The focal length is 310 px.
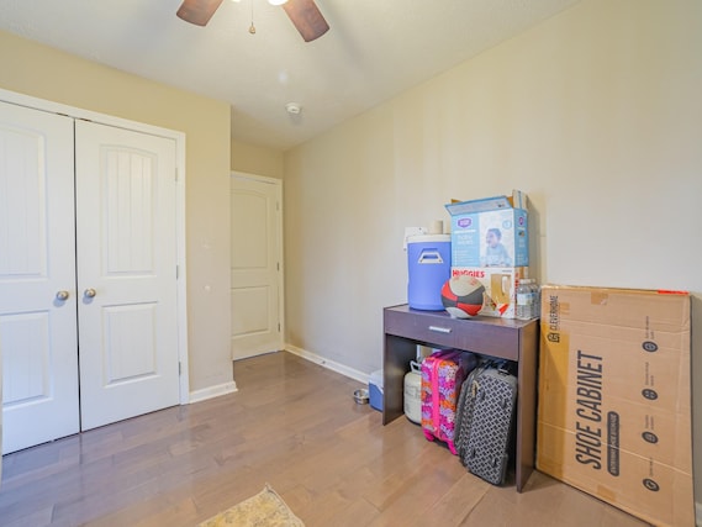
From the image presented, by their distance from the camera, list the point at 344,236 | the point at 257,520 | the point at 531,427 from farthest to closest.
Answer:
the point at 344,236
the point at 531,427
the point at 257,520

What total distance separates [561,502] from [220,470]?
5.49ft

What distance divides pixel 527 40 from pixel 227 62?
6.13 ft

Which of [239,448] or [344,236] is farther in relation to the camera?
[344,236]

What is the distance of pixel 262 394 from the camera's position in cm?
259

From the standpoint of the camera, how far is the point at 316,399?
251cm

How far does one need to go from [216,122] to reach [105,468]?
97.5 inches

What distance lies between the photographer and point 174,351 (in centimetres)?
236

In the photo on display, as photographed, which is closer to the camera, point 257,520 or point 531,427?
point 257,520

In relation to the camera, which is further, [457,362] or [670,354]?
[457,362]

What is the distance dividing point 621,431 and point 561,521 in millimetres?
468

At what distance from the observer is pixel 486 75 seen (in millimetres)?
2081

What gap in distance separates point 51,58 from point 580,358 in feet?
11.3

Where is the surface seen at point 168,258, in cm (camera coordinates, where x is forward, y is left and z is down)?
(232, 140, -4)

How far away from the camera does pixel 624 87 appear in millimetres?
1604

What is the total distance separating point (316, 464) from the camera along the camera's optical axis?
173 cm

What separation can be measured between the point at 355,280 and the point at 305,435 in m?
1.39

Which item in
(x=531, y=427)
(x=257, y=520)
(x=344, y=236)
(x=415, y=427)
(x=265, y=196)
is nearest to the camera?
(x=257, y=520)

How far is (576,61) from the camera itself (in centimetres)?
174

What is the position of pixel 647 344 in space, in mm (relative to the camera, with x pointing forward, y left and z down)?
(1419, -1265, 349)

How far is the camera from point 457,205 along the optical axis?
1.96m

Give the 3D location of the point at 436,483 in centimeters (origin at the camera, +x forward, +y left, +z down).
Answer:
(161, -42, 111)

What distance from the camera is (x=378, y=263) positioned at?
2.77 meters
